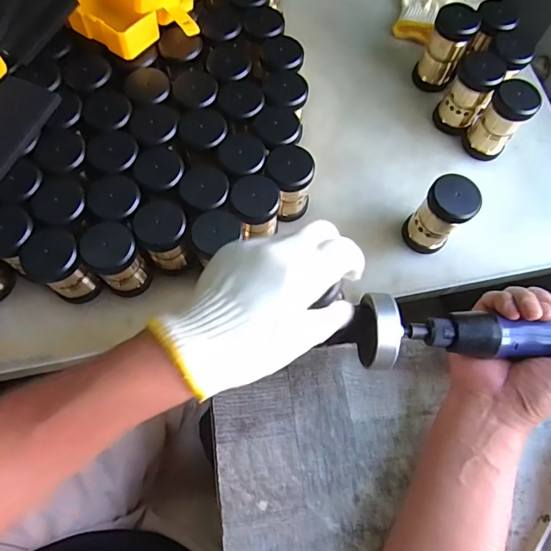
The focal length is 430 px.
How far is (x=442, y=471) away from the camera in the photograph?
1.079 ft

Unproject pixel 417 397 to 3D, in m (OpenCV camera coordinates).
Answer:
(0.132, 0.113, 0.396)

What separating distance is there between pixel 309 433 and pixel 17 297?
30.5cm

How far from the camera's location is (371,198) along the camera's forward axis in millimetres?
467

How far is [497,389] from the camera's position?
1.115 ft

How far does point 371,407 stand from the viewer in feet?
1.28

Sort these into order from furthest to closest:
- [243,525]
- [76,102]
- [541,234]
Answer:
1. [541,234]
2. [76,102]
3. [243,525]

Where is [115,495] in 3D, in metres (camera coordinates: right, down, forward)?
(-0.169, 0.232, 0.455)

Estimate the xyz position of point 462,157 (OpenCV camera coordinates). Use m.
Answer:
(0.218, -0.138, 0.495)

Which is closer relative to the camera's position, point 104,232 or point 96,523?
point 104,232

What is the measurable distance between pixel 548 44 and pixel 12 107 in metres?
0.73

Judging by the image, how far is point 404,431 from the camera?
1.262ft

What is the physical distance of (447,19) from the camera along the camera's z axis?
45.1 centimetres

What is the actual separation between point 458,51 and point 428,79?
0.153 ft

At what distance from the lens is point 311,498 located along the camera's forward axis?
0.37 meters

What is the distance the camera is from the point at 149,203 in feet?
1.23

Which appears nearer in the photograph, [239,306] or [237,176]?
[239,306]

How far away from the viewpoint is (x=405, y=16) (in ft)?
1.82

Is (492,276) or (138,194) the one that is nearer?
(138,194)

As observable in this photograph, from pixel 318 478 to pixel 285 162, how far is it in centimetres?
28.1

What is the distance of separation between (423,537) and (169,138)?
0.39 meters

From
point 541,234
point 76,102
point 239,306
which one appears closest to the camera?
point 239,306

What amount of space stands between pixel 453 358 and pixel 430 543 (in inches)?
5.61
